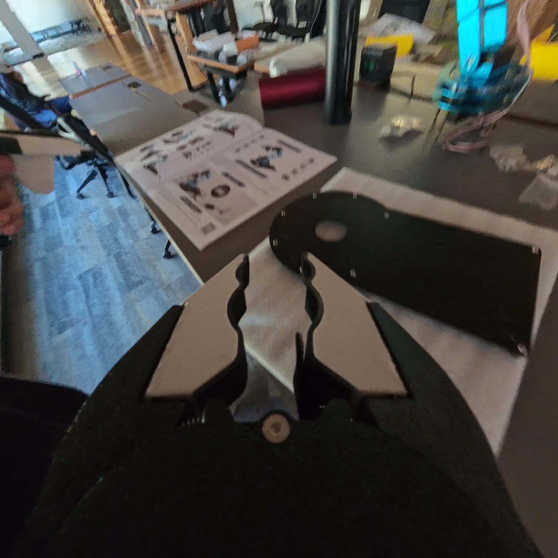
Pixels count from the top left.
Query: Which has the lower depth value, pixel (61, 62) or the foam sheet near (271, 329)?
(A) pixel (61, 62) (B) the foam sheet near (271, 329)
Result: (B) the foam sheet near (271, 329)
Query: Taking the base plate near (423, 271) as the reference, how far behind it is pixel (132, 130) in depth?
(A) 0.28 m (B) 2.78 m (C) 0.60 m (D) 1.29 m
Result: (D) 1.29 m
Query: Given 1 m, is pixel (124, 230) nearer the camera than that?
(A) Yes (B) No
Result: (B) No
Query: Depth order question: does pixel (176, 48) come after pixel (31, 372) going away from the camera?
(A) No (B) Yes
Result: (B) Yes
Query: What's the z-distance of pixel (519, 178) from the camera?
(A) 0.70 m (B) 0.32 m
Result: (B) 0.32 m
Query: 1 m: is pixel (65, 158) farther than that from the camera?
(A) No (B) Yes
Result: (B) Yes
